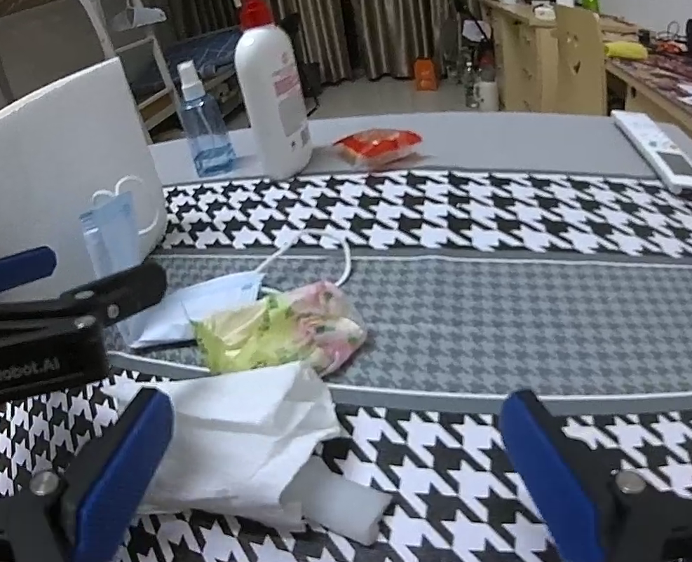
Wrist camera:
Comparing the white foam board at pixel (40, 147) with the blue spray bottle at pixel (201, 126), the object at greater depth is the blue spray bottle.
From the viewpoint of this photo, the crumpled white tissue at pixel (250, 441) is 15.1 cm away.
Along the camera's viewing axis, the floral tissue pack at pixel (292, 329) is 20.4 cm out.
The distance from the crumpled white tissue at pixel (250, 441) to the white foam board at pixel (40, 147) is 22.6 cm.
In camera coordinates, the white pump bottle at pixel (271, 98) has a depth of 35.4 cm.
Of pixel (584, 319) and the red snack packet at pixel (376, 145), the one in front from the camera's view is pixel (584, 319).
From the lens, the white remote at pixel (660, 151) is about 31.9 cm away.
